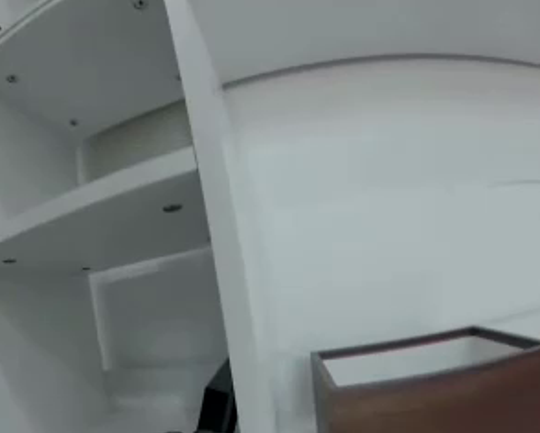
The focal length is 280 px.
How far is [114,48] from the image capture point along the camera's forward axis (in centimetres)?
30.1

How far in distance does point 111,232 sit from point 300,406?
1.085 ft

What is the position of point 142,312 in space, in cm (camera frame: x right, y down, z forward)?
(-19.2, 14.2, 37.3)

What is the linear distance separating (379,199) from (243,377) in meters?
0.344

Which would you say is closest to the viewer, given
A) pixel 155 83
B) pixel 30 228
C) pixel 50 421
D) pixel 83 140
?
pixel 30 228

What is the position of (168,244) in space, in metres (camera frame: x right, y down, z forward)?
(-0.119, 0.030, 0.314)

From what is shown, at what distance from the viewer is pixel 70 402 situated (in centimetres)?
24.6

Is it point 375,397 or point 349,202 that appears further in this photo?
point 349,202

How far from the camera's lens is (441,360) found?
0.243 m

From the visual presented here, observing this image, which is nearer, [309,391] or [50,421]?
[50,421]

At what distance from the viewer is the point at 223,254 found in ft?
0.470

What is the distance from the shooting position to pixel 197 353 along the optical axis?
1.167 ft

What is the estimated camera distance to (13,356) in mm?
187

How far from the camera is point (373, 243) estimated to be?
1.286 feet

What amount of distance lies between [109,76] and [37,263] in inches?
10.47

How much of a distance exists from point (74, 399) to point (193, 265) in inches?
10.41

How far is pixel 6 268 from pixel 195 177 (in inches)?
9.92

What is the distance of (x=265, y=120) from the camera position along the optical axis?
447mm

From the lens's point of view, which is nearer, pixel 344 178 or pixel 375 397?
pixel 375 397

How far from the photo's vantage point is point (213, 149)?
6.24 inches

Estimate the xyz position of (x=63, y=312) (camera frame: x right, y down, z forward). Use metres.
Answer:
(-0.280, 0.120, 0.293)

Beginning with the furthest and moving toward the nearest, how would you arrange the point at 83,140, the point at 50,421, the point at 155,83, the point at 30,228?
the point at 83,140
the point at 155,83
the point at 50,421
the point at 30,228

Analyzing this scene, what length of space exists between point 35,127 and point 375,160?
49.1 cm
